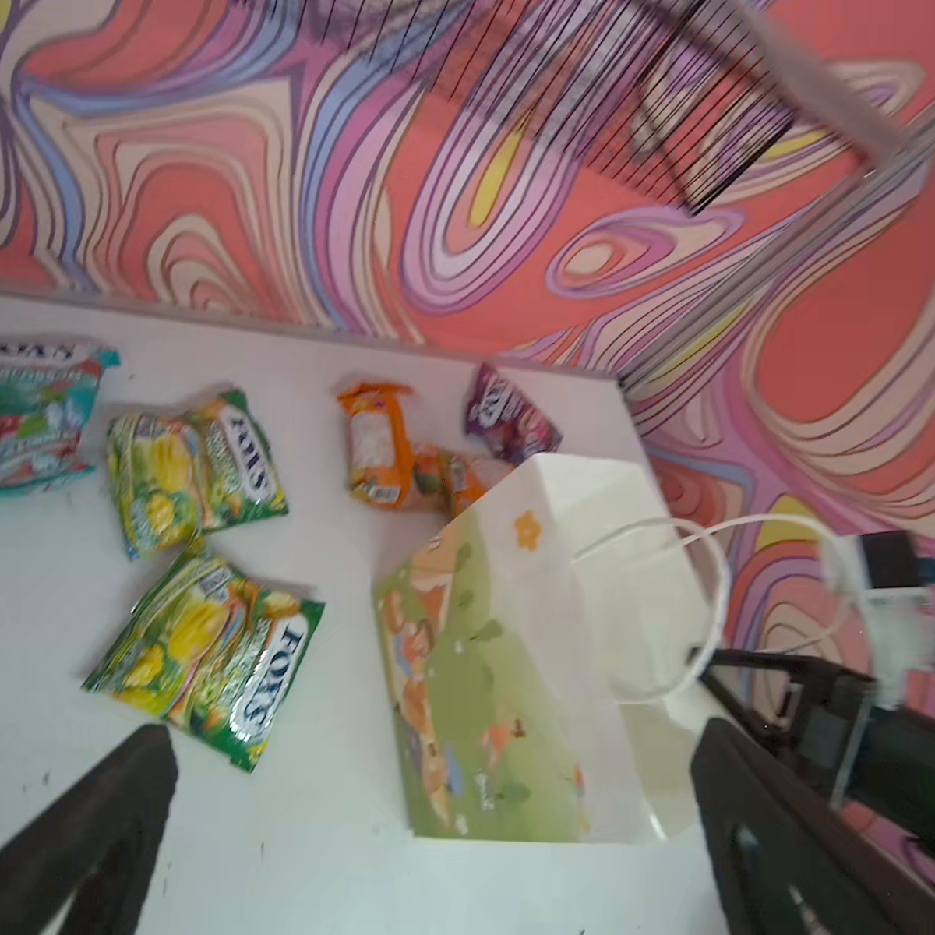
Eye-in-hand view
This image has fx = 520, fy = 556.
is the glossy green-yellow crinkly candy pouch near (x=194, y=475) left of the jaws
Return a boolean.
true
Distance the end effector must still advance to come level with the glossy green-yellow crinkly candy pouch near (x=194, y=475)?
36.6 cm
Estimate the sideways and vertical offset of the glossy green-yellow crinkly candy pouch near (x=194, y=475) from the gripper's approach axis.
20.8 cm to the left and 14.0 cm down
